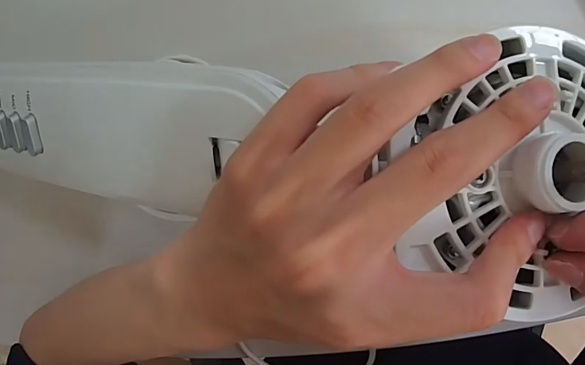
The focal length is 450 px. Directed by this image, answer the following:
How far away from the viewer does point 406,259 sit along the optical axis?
0.490 ft

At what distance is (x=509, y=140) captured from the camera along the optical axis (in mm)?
131

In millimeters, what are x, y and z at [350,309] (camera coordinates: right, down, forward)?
(17, 39, 132)

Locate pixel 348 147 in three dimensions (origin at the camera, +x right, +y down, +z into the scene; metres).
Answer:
(0.017, -0.011, 0.132)

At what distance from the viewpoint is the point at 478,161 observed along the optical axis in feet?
0.422

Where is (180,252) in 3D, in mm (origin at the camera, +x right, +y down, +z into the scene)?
(-49, 29, 185)

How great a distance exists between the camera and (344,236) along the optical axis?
130mm

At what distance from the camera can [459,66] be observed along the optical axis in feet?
0.442

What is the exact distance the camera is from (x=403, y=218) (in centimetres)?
13.1

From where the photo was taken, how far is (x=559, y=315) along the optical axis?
0.486 ft

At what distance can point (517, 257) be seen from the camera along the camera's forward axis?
0.135m

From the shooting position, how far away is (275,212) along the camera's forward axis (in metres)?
0.138
